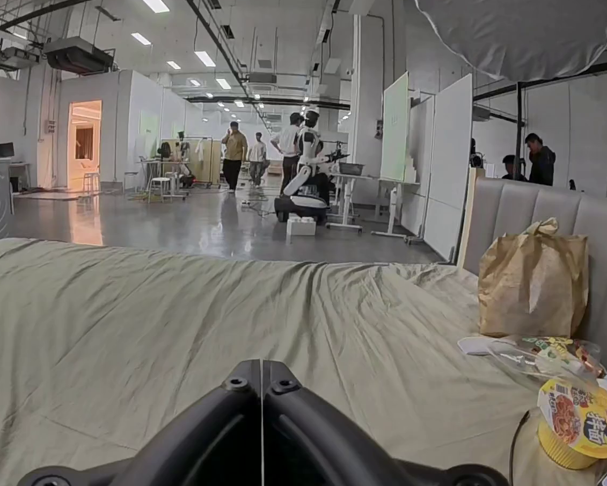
Which is closer to the camera if you compare point (253,37) and point (5,173)?
point (5,173)

How far away from the viewer does point (31,70) sit?
approximately 430 cm

How far off is point (204,150) from whoever took this picture?
approximately 658 cm

What depth would a depth sensor at the camera report for point (103,196)?
approximately 522 cm

Looking at this photo, what's the depth of point (71,181)?
approximately 566 cm

